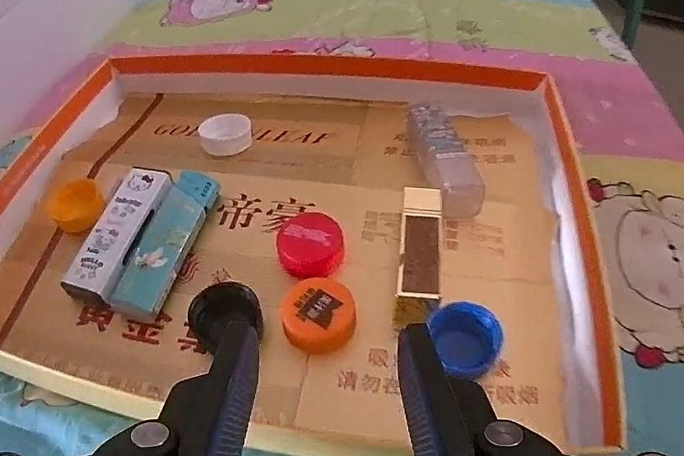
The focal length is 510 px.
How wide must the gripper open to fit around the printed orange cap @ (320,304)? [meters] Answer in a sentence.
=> Edge to edge, the printed orange cap @ (320,304) spans 0.029 meters.
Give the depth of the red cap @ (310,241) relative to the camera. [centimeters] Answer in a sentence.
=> The red cap @ (310,241) has a depth from the camera of 22.0 centimeters.
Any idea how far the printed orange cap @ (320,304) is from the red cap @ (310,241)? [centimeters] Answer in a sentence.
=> The segment joining the printed orange cap @ (320,304) and the red cap @ (310,241) has a length of 3.3 centimeters.
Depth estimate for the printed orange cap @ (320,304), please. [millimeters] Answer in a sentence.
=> The estimated depth of the printed orange cap @ (320,304) from the camera is 198 millimeters.
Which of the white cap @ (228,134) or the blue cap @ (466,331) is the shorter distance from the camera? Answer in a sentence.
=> Of the two, the white cap @ (228,134) and the blue cap @ (466,331), the one nearest the camera is the blue cap.
